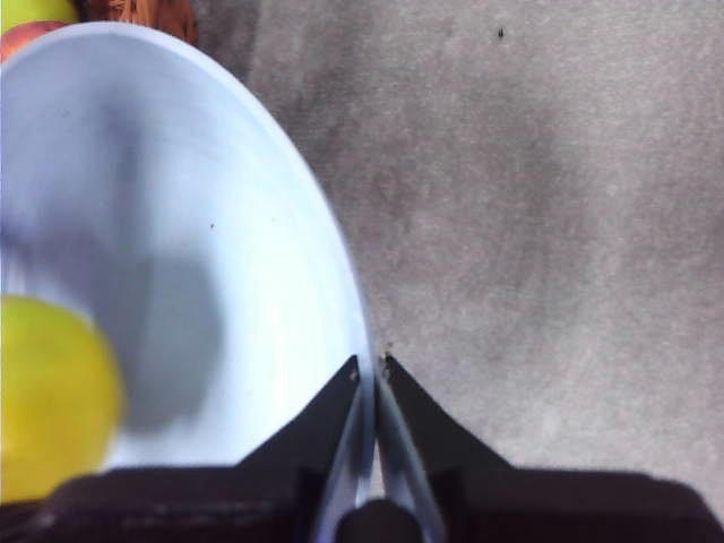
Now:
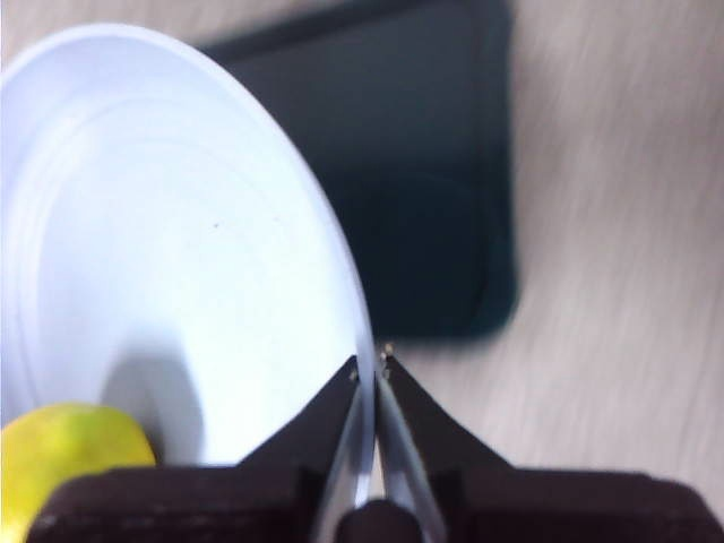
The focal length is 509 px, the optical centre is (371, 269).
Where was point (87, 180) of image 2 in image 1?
out of view
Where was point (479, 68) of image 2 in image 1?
out of view
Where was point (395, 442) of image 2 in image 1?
on the gripper
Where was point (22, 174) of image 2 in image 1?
out of view
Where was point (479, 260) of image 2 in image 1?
out of view
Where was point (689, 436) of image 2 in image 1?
out of view
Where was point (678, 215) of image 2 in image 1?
out of view
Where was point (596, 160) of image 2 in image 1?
out of view
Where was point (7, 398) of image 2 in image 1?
out of view
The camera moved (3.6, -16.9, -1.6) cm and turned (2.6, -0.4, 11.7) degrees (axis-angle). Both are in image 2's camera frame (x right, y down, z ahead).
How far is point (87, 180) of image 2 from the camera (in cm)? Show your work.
In image 1: out of view, so can't triangulate
Estimated depth ≈ 18.3 cm
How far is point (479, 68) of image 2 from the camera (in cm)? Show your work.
In image 1: out of view, so can't triangulate
Estimated depth ≈ 21.8 cm
